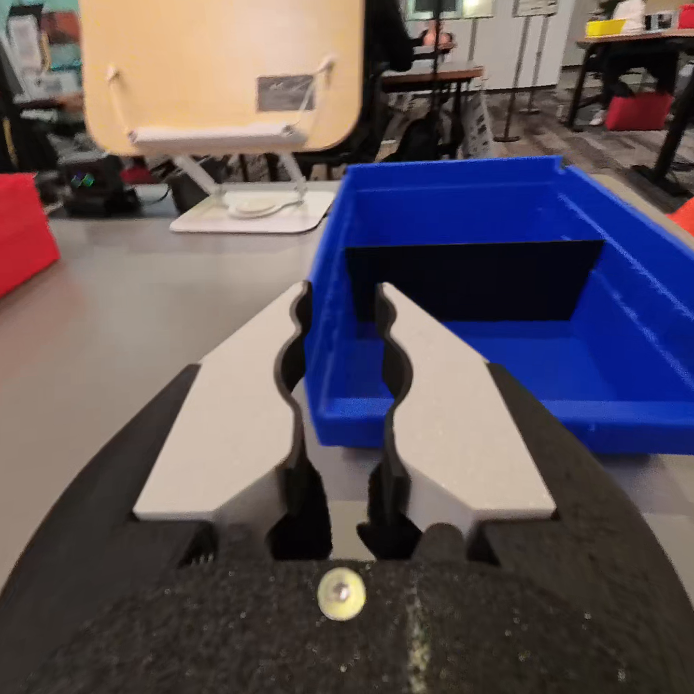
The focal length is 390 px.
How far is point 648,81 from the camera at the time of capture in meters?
3.816

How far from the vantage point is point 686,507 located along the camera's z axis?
8.25 inches

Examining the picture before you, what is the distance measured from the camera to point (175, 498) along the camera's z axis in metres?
0.066

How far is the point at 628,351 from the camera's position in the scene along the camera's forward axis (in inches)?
10.06

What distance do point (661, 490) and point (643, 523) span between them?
205mm

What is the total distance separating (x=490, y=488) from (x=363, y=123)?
1.966 meters

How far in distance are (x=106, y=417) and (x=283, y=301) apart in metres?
0.241

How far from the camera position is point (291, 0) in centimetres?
41.7

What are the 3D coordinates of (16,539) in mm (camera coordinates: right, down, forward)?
(-184, 106, 223)

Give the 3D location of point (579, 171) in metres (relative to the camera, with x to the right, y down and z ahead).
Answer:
(0.208, -0.158, 0.338)

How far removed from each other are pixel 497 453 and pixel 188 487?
0.055 m

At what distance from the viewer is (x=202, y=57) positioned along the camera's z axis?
1.445 feet

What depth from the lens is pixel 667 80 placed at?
3.331 metres

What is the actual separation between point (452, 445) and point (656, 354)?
0.747ft

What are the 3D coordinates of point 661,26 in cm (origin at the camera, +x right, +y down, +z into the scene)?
(264.1, -270.4, 310.4)

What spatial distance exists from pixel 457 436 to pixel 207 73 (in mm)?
536

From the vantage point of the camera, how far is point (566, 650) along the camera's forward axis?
0.153ft

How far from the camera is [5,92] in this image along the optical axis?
45.43 inches
